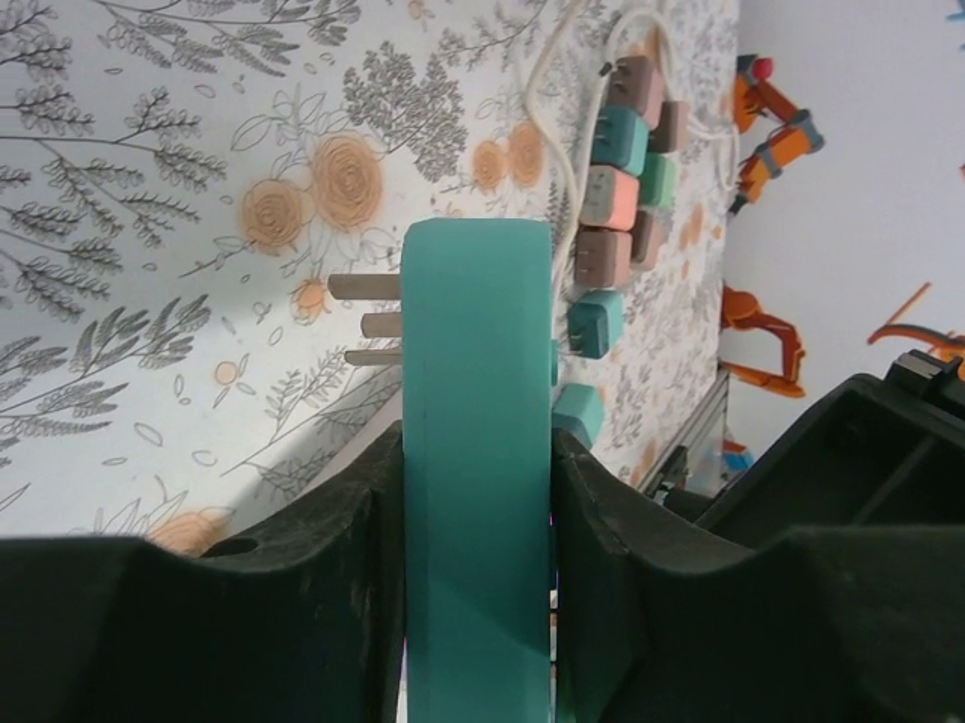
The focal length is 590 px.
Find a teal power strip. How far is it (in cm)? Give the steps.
Position in the image: (477, 353)
Edges: (404, 470), (549, 470)
Size in pixels = 549 - 404 = 145 px
Actual size: about 2.9 cm
Depth = focal length * actual size / size in pixels = 590 * 2.9 / 145 = 11.8 cm
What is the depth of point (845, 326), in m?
0.785
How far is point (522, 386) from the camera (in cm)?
11.6
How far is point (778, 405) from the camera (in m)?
0.882
